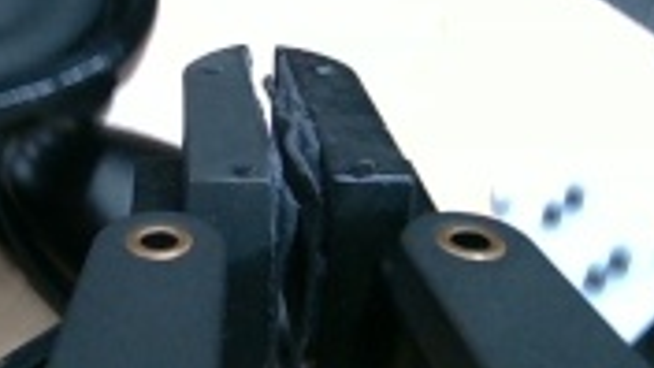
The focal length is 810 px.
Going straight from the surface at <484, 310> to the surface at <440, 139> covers 39.6 centimetres.
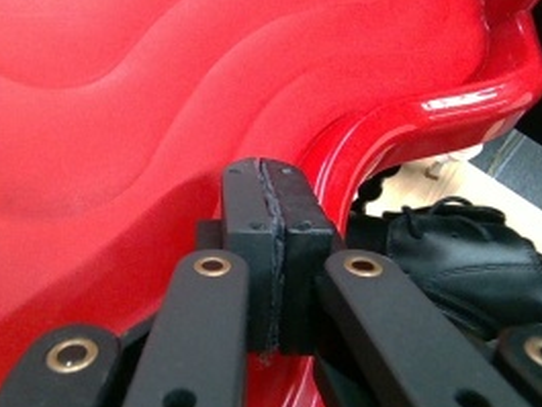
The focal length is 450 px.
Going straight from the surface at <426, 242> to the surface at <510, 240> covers 4.4 centimetres.
